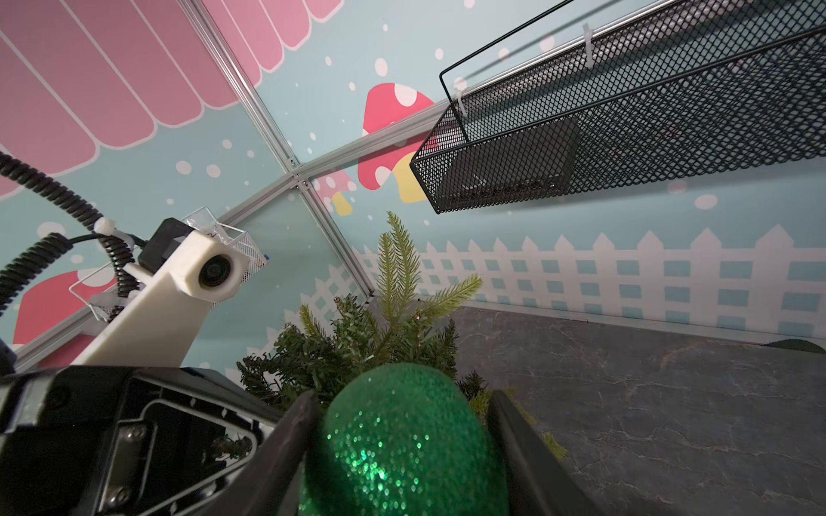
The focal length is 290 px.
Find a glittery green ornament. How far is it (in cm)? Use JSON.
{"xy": [402, 454], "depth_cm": 6.7}
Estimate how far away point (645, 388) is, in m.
0.422
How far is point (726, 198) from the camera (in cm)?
37.0
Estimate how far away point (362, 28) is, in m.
0.500
